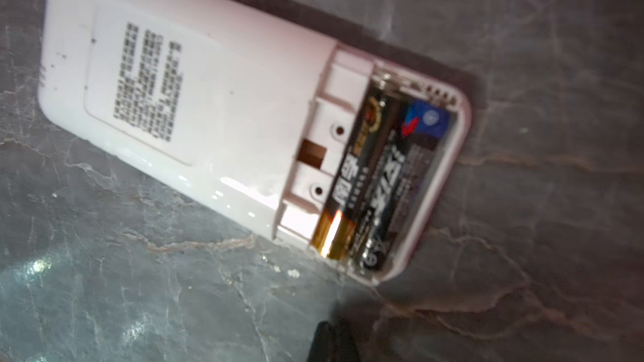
narrower than 10 cm, the white remote control? Return a boolean.
Answer:
True
How far off is the white remote control from whoever took this picture? Roughly is fine.
Answer:
Looks like 8 cm.
How long is the white remote control at its longest point? Roughly is fine.
Answer:
Roughly 13 cm at its longest.
